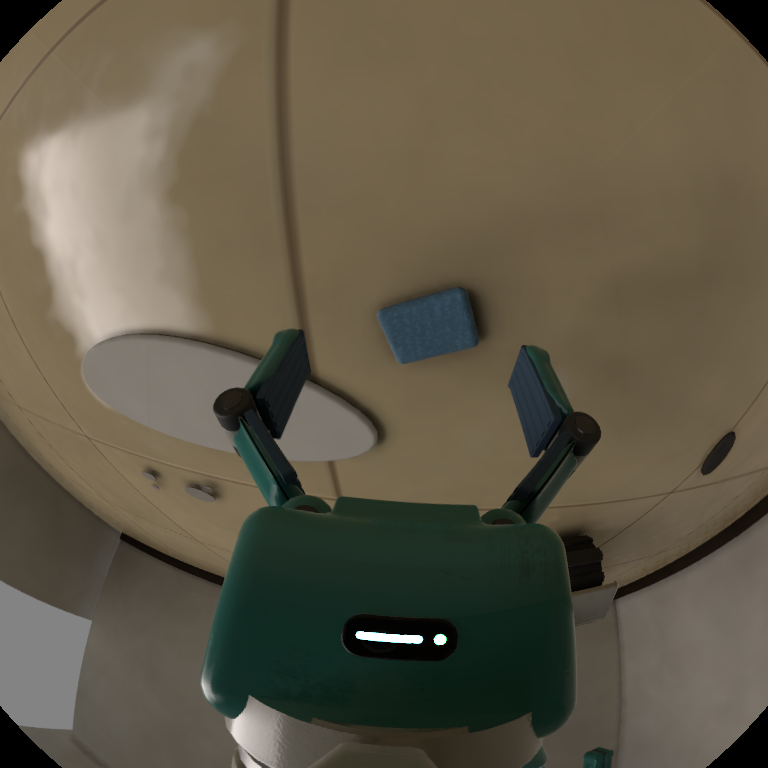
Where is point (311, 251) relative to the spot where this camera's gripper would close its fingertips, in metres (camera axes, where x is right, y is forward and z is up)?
(-0.050, 0.007, 0.056)

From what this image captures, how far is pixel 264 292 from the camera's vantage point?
16.0 centimetres

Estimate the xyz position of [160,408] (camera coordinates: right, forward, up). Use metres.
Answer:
(-0.219, 0.239, -0.024)

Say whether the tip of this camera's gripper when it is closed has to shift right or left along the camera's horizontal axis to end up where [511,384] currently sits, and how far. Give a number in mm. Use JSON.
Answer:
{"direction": "right", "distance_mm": 47}

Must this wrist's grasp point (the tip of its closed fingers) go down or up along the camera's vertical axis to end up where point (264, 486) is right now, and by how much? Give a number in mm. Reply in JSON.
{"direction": "down", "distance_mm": 43}

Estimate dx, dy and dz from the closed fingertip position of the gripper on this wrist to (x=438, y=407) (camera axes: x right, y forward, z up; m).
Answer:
(0.026, 0.075, -0.029)

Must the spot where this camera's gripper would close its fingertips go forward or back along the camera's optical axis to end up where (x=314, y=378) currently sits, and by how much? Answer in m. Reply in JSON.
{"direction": "forward", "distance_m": 0.067}

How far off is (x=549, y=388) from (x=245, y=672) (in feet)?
0.395

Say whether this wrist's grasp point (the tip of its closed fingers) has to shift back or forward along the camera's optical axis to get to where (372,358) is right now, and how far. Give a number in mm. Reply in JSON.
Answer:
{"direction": "forward", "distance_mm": 51}

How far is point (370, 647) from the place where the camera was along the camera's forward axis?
1.39 inches

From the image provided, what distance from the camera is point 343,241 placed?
0.138 metres

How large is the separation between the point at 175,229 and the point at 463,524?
7.86 inches

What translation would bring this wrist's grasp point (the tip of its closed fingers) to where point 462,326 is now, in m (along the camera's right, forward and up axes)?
(0.029, 0.019, 0.018)

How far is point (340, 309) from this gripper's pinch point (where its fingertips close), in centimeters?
5.6

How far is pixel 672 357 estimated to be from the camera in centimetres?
15.4

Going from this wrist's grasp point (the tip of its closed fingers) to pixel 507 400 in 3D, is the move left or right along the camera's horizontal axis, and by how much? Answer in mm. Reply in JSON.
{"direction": "right", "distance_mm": 74}

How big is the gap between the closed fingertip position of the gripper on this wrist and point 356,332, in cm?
5.2

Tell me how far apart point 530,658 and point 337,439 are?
0.692ft

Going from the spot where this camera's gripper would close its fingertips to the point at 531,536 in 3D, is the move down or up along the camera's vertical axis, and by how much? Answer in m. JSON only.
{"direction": "down", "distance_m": 0.043}

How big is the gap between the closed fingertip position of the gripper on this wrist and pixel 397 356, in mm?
38
